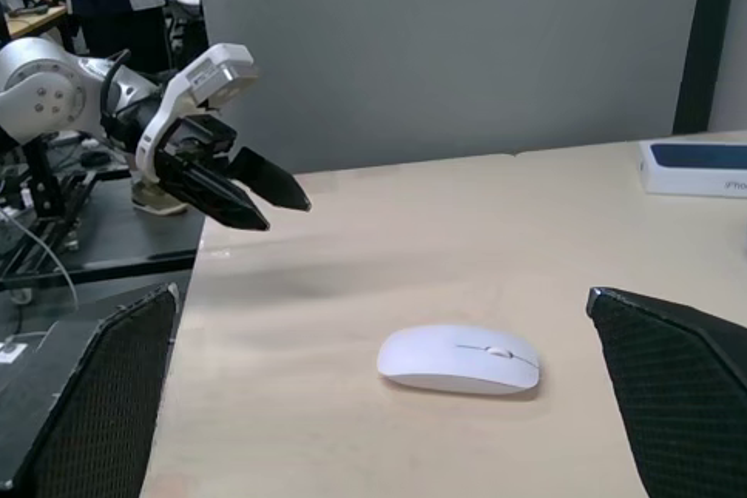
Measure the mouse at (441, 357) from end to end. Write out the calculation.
True size ~ 10.5 cm
Edges: (380, 353), (537, 365)
Apparent size = sqrt((537 - 380)**2 + (365 - 353)**2) = 157 px
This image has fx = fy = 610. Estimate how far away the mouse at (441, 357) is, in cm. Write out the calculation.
Depth = focal length * true size / apparent size = 610 * 10.5 / 157 = 40.8 cm
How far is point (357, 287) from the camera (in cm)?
51.2
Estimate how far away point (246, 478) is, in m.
0.341
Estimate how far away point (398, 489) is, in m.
0.330
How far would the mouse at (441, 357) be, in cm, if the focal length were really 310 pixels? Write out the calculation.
Depth = focal length * true size / apparent size = 310 * 10.5 / 157 = 20.7 cm
